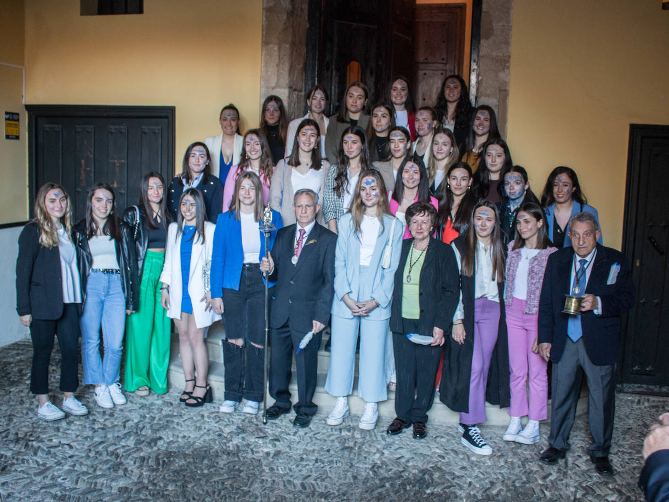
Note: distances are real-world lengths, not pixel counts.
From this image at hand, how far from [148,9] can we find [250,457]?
16.8 feet

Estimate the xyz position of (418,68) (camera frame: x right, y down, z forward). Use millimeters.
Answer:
(1285, -2783, 8739)

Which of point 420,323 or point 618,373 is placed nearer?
point 420,323

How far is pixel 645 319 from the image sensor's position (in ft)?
19.6

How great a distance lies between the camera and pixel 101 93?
265 inches

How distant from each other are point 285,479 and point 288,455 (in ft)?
1.04

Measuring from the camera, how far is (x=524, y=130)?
19.3ft

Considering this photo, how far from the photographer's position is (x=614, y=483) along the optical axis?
12.8ft

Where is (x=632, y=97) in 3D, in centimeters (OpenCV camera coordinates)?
(297, -153, 574)

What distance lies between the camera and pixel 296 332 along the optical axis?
14.8 ft

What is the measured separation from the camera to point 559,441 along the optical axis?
4171 mm

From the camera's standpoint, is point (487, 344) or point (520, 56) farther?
point (520, 56)

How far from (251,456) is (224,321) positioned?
3.71 ft

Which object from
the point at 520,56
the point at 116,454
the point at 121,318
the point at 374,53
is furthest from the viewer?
the point at 374,53

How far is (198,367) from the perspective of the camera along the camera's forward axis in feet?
16.1

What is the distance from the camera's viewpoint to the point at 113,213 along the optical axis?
4765mm

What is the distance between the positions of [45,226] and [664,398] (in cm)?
585

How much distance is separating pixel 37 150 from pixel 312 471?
542 cm

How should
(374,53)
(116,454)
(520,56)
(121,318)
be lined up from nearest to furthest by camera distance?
1. (116,454)
2. (121,318)
3. (520,56)
4. (374,53)

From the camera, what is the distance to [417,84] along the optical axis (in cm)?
871

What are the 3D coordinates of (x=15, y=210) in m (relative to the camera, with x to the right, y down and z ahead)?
(-3.83, -0.48, 6.84)

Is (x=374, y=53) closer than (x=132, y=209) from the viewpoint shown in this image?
No

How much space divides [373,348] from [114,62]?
183 inches
